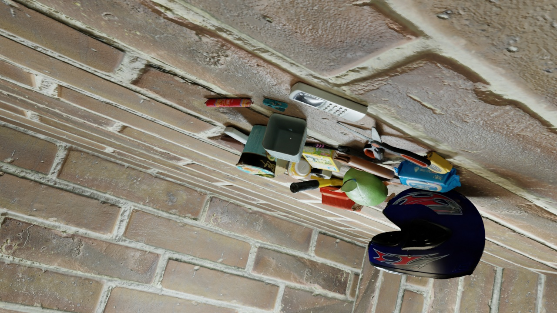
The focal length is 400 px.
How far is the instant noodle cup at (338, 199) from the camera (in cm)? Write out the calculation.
Endpoints: (321, 196), (362, 206)
Real size ≈ 15.3 cm
Size in the image = √((362 - 321)² + (206 - 196)²) = 42 px
Depth = focal length × real size / size in the image = 400 × 15.3 / 42 = 145.7 cm
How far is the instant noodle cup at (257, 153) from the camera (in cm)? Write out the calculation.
Endpoints: (256, 125), (256, 175)
Real size ≈ 13.3 cm
Size in the image = 175 - 125 = 50 px
Depth = focal length × real size / size in the image = 400 × 13.3 / 50 = 106.4 cm
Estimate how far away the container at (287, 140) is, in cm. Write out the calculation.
Endpoints: (290, 116), (280, 159)
Real size ≈ 10.8 cm
Size in the image = √((290 - 280)² + (159 - 116)²) = 44 px
Depth = focal length × real size / size in the image = 400 × 10.8 / 44 = 98.2 cm
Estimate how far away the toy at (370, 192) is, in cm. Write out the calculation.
Endpoints: (344, 176), (394, 196)
Real size ≈ 16.7 cm
Size in the image = √((394 - 344)² + (196 - 176)²) = 54 px
Depth = focal length × real size / size in the image = 400 × 16.7 / 54 = 123.7 cm
